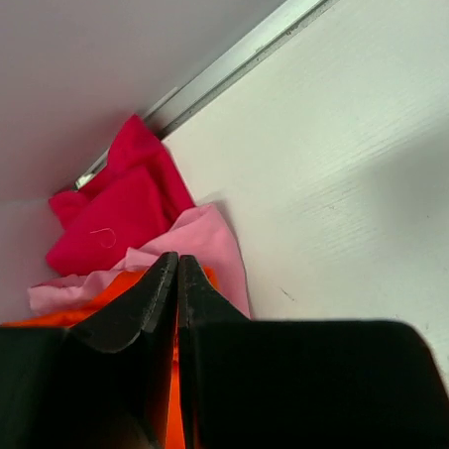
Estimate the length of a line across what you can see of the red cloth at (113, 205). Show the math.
Actual span ~ 18.1 cm
Edges: (51, 265), (168, 155)
Span in pixels = sqrt((168 - 51)**2 + (265 - 155)**2) = 161 px
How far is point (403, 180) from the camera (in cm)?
28.9
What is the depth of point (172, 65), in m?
0.35
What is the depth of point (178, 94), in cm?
39.4
